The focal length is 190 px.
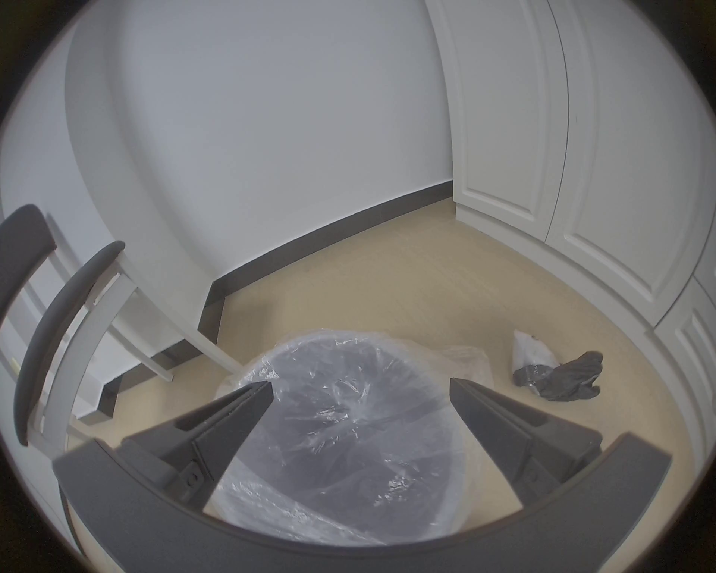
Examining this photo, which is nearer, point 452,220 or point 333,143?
point 333,143

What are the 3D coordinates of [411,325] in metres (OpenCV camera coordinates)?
(0.133, 0.092, 0.464)

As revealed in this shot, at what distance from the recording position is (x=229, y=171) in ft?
1.700

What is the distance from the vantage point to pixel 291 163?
592mm

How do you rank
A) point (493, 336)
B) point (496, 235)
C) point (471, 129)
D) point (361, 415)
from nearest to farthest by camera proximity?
point (361, 415) → point (493, 336) → point (471, 129) → point (496, 235)

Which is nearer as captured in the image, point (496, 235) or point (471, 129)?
point (471, 129)

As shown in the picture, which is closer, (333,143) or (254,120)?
(254,120)

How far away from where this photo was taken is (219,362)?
409mm

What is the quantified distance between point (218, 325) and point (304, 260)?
17.11 inches

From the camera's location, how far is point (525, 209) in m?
0.434

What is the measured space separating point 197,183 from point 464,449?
874 millimetres

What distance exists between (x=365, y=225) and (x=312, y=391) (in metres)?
0.753

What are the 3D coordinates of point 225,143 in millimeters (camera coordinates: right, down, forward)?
(-436, -474, 460)

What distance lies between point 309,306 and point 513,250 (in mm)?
715

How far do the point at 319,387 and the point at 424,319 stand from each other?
321 millimetres

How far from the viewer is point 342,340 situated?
0.206 m

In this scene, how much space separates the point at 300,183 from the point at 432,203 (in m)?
0.662

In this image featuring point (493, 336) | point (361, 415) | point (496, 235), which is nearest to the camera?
point (361, 415)

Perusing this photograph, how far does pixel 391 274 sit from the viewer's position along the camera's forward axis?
0.615 m

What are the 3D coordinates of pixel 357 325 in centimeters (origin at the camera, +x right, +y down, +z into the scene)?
(-0.3, 9.9, 50.4)

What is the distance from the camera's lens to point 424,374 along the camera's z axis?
0.502 ft

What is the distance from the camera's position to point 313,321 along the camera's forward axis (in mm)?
551

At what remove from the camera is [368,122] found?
23.29 inches
